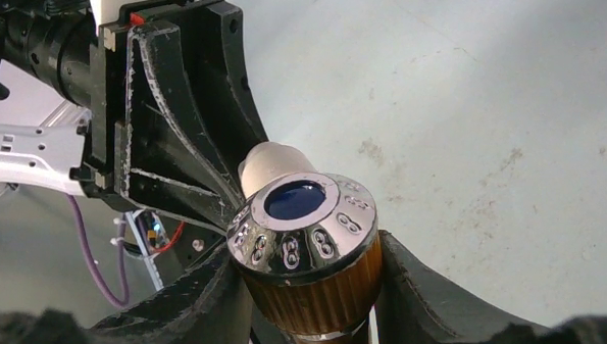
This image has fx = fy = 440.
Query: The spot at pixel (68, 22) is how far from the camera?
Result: ~232 millimetres.
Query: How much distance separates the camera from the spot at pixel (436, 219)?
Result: ~427 millimetres.
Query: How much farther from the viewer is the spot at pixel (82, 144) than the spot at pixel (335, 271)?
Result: ~347 millimetres.
